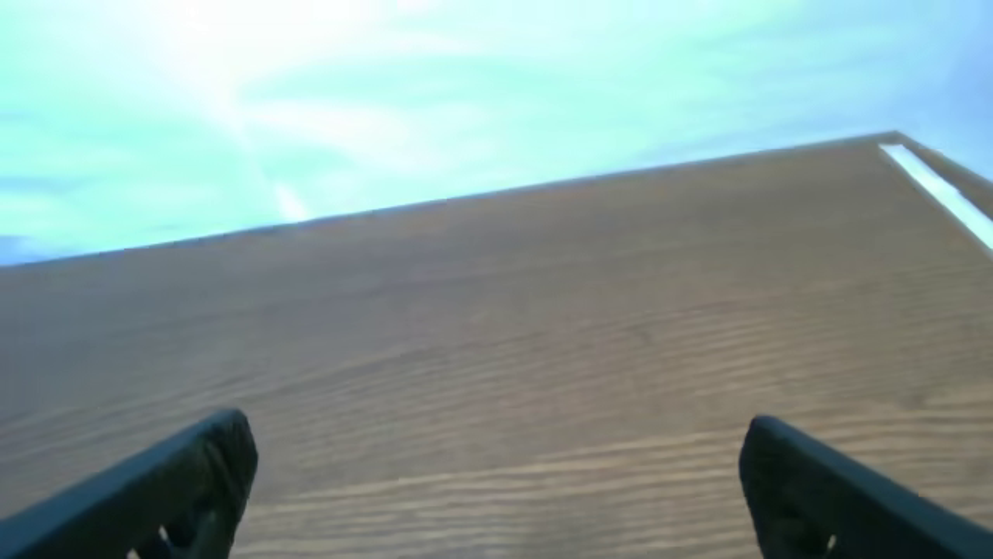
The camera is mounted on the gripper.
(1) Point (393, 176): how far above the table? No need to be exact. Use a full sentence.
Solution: Relative to the table, the height of point (393, 176) is 0.04 meters.
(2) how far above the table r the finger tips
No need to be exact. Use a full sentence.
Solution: To bring its tips level with the table, the hand must descend 0.23 meters.
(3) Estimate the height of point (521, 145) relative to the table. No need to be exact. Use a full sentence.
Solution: Measured up from the table, point (521, 145) is at 0.06 meters.
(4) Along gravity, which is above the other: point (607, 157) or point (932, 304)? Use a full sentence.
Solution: Of point (607, 157) and point (932, 304), point (607, 157) is higher.
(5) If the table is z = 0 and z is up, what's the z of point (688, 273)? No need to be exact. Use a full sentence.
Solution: Point (688, 273) is 0.00 meters above the table.
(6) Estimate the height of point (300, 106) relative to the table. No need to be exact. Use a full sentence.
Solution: Measured up from the table, point (300, 106) is at 0.14 meters.
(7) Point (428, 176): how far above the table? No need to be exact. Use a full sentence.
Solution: Measured up from the table, point (428, 176) is at 0.04 meters.
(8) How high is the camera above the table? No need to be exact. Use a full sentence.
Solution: The lens's height over the table is 0.32 meters.
